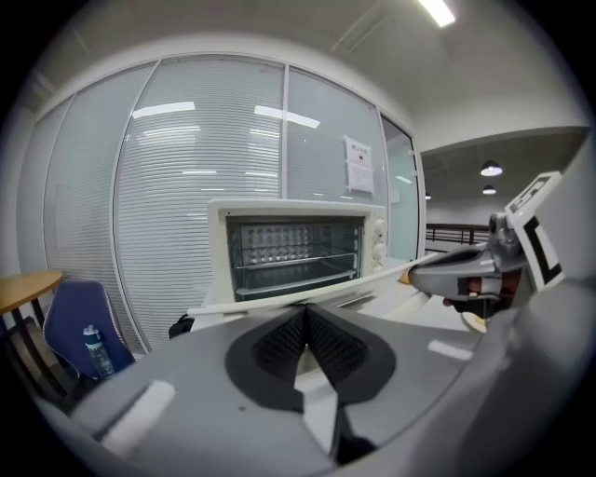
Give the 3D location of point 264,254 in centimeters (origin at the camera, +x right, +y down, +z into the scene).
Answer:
(-12.1, 6.7, 47.5)

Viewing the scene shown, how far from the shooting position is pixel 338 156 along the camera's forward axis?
3.182 ft

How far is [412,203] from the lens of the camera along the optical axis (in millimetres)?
1554

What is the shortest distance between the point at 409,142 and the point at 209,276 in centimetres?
282.9

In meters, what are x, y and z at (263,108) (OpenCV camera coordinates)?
(-0.236, -0.844, 0.720)

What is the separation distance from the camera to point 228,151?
0.678m

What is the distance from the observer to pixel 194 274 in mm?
660

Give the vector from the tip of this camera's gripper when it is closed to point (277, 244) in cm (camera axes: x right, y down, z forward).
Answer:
(-8.5, -2.2, 37.7)

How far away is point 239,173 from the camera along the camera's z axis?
71.7cm

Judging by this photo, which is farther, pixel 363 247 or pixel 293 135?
pixel 293 135

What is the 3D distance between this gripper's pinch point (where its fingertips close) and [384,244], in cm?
30.7

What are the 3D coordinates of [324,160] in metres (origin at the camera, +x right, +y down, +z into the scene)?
(0.185, -0.540, 0.925)

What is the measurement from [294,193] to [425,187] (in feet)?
6.867

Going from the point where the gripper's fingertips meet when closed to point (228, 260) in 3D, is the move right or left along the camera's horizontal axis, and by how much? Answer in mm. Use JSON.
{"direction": "left", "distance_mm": 129}

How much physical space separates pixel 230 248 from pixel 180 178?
0.709 m

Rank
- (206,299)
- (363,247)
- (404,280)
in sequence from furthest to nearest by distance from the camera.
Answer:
(404,280), (206,299), (363,247)

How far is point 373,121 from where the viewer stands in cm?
111.9

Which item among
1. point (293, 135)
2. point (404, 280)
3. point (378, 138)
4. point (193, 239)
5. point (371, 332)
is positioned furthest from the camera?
point (378, 138)

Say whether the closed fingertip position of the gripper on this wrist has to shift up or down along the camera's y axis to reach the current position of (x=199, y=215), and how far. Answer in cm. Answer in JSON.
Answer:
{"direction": "up", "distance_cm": 16.0}

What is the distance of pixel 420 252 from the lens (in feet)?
5.329

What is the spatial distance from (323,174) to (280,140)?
37.1 centimetres

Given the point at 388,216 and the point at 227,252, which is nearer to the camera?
the point at 227,252

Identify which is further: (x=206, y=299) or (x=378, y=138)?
(x=378, y=138)

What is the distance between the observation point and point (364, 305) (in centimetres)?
33.8

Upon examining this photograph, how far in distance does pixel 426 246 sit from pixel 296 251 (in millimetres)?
2367

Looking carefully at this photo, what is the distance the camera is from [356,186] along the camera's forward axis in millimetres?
1049

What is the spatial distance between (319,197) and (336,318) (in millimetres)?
918
